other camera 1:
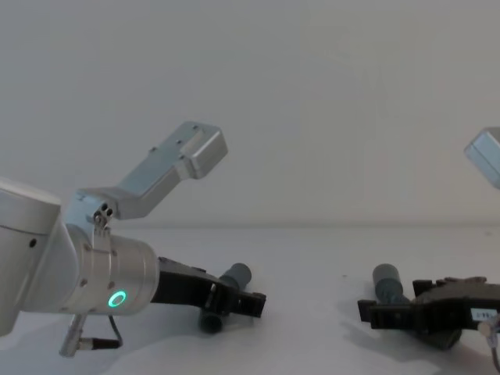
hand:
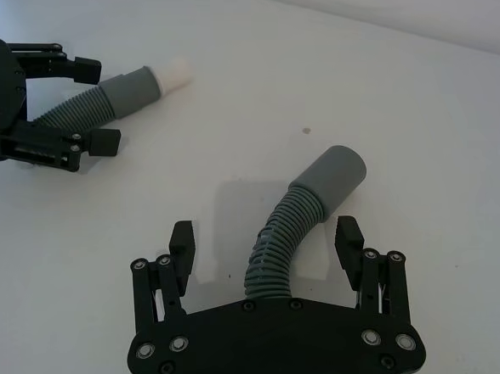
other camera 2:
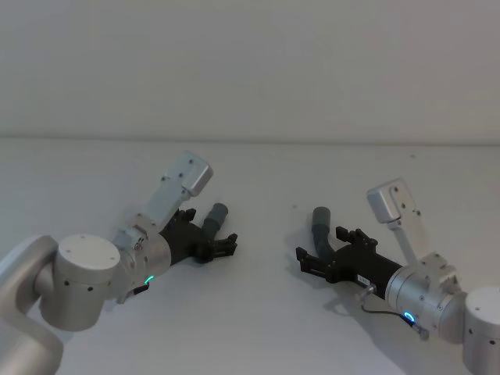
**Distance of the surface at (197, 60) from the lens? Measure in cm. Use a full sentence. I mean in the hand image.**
From where the picture was taken, the surface at (197, 60) is about 28.7 centimeters away.

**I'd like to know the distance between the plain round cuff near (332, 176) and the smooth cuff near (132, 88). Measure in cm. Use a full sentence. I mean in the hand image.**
Between the plain round cuff near (332, 176) and the smooth cuff near (132, 88), the distance is 15.1 centimeters.

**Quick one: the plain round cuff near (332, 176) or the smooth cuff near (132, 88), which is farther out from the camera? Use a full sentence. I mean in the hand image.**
Of the smooth cuff near (132, 88) and the plain round cuff near (332, 176), the more distant from the viewpoint is the smooth cuff.

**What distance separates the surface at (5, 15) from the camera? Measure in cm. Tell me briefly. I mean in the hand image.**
The camera depth at the surface at (5, 15) is 32.3 centimeters.

